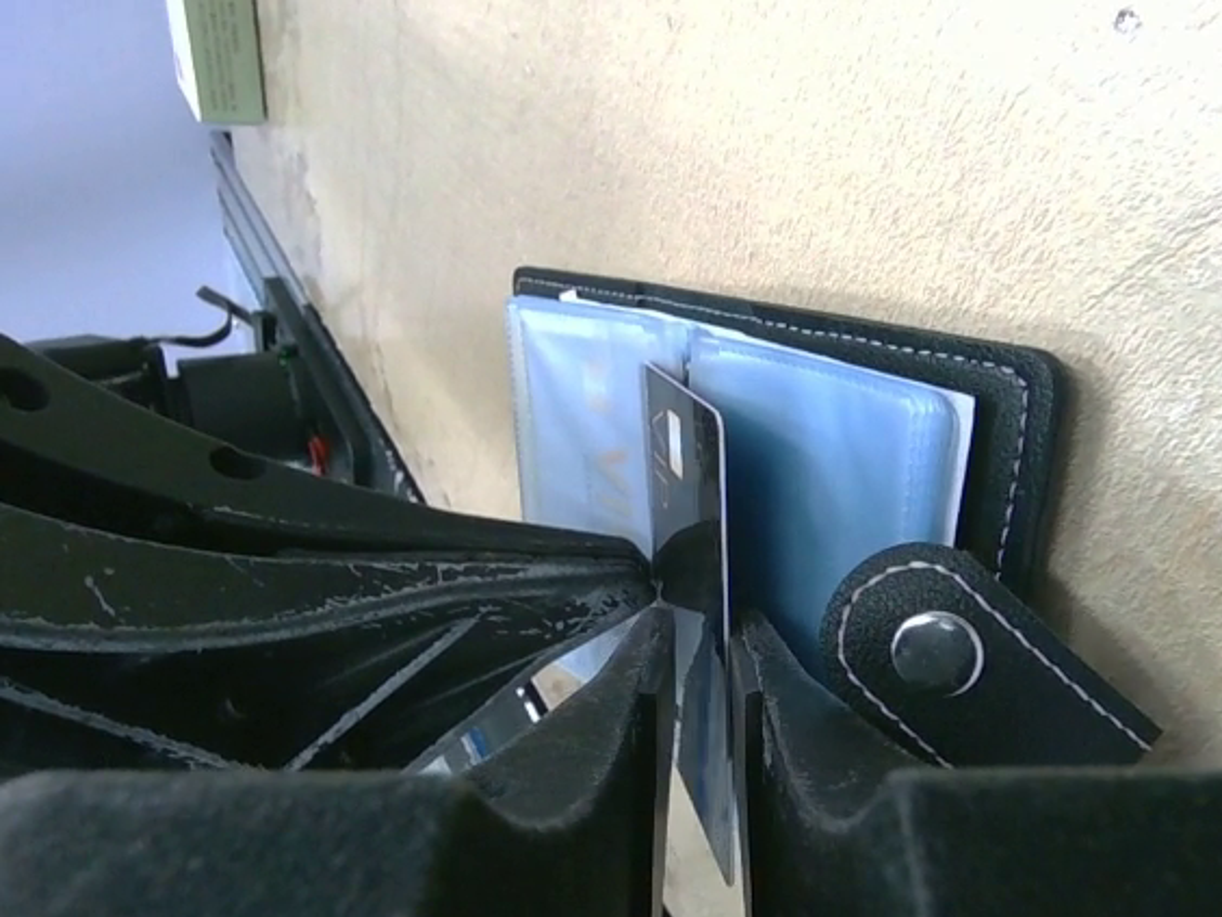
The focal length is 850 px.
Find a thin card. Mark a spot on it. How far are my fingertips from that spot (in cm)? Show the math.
Where the fingertips would meet: at (701, 622), depth ≈ 15.0 cm
Thin card: at (685, 460), depth ≈ 15.1 cm
Ahead = object depth − fingertip depth = 15.1 − 15.0 = 0.1 cm
Right of the fingertips ≈ -0.3 cm
Down from the fingertips ≈ -2.8 cm
Straight-line distance = √(ahead² + right² + down²) = √(0.1² + (-0.3)² + (-2.8)²) = 2.8 cm
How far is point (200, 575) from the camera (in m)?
0.136
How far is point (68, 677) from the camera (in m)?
0.128
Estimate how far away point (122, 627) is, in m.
0.124
